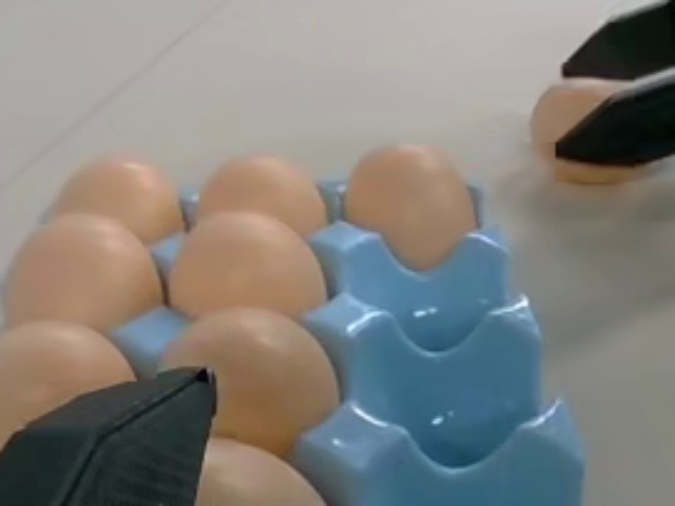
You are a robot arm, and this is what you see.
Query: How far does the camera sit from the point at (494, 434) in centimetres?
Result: about 24.0 cm
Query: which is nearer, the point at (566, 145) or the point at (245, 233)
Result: the point at (245, 233)
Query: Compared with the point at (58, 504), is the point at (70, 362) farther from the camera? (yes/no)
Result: yes
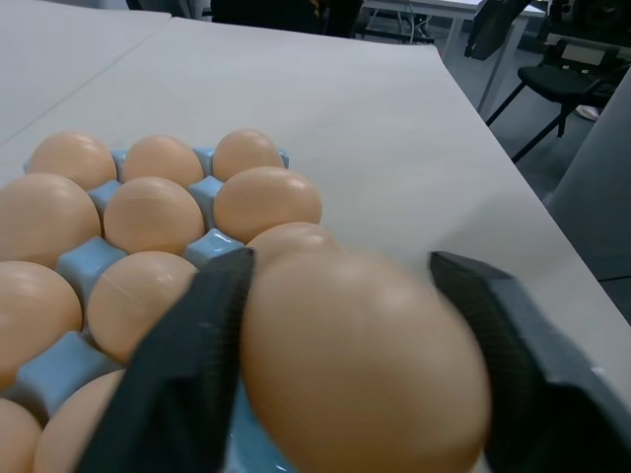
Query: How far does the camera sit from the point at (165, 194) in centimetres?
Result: about 17.1 cm
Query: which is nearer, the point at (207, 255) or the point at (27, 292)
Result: the point at (27, 292)
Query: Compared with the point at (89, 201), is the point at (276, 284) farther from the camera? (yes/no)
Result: no
